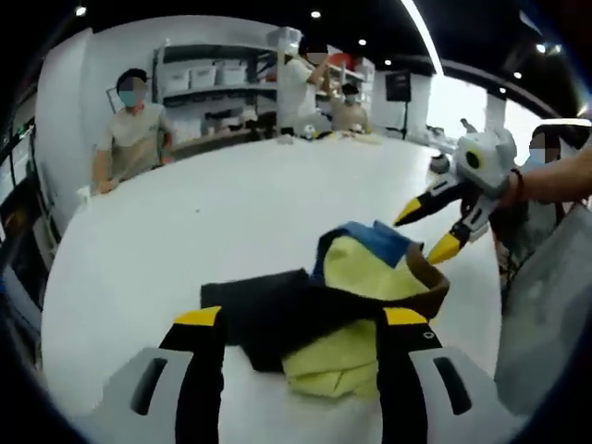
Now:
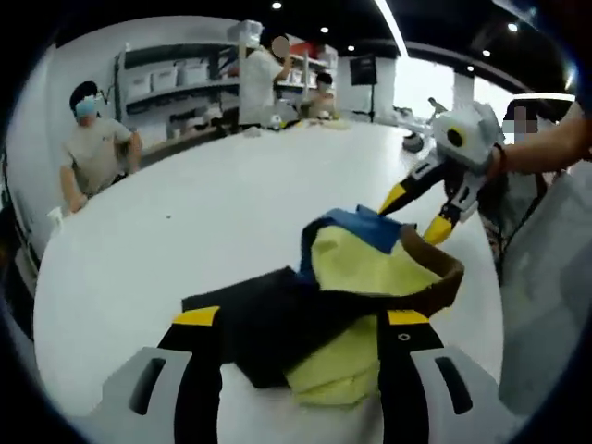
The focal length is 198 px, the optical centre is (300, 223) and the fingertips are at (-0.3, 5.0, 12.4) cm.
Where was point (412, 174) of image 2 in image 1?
[430, 190]
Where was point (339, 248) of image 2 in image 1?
[349, 258]
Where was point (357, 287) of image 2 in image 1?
[358, 291]
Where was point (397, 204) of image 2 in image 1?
[411, 217]
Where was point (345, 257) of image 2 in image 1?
[354, 267]
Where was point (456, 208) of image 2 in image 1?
[466, 228]
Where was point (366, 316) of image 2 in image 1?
[363, 319]
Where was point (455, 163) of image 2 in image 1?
[473, 184]
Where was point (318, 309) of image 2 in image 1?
[322, 308]
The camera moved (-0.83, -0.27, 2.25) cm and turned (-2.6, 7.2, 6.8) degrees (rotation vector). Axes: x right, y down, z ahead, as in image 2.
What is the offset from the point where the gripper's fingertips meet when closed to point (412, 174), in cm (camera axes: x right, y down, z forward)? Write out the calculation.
In image 1: (430, 190)
Lens distortion: too large to triangulate
Estimated depth ≈ 22.5 cm
Right of the camera ≈ 14.7 cm
Down from the camera ≈ -6.5 cm
From the fingertips = (right, down, depth) − fingertips = (14.7, -6.5, 22.5) − (-0.3, 5.0, 12.4) = (15.0, -11.5, 10.1) cm
Between the fingers? no
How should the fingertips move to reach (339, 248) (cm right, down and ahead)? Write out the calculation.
In image 1: (349, 258)
Lens distortion: too large to triangulate
Estimated depth ≈ 20.2 cm
Right of the camera = (x − centre x) × depth ÷ focal length = (339 − 300) × 20.2 ÷ 198 = 4.0 cm
Down from the camera = (y − centre y) × depth ÷ focal length = (248 − 223) × 20.2 ÷ 198 = 2.6 cm
From the fingertips = (right, down, depth) − fingertips = (4.0, 2.6, 20.2) − (-0.3, 5.0, 12.4) = (4.3, -2.4, 7.8) cm
Between the fingers? no
